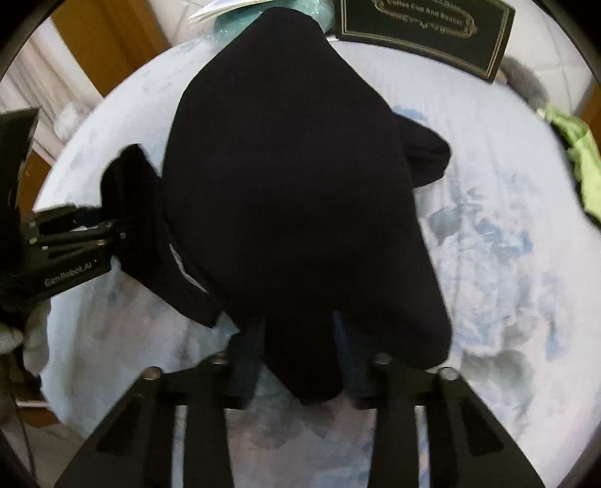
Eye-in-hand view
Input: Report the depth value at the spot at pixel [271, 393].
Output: Depth: 121 millimeters.
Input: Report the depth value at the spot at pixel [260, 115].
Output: Depth: 106 millimeters.
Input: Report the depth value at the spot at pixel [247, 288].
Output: Depth: 111 millimeters.
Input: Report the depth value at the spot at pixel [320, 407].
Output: Depth: 115 millimeters.
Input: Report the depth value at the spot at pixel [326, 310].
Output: Depth: 111 millimeters.
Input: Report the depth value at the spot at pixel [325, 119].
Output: Depth: 104 millimeters.
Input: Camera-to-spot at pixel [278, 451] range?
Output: Approximately 106 millimeters.
